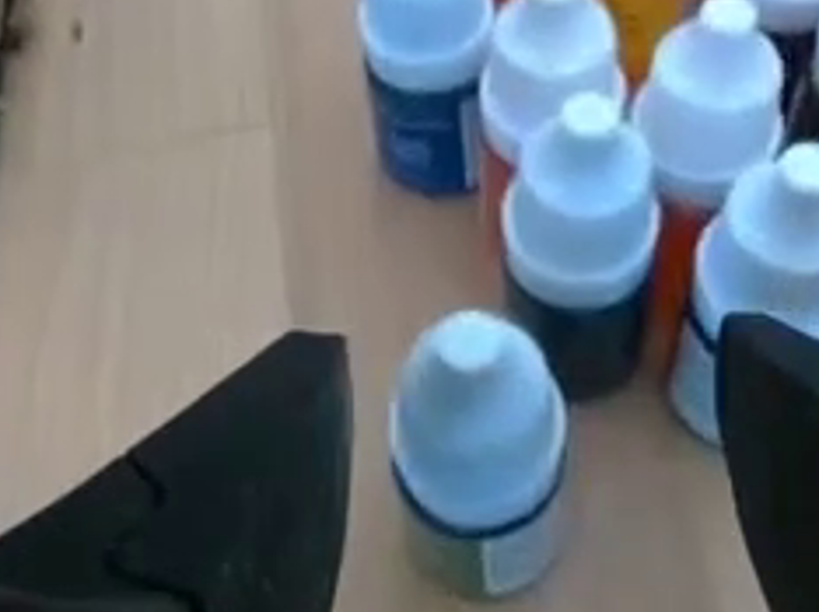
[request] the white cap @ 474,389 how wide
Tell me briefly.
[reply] The true width of the white cap @ 474,389 is 0.017 m.
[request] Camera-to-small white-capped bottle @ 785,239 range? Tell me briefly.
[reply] The small white-capped bottle @ 785,239 sits 0.113 m from the camera.
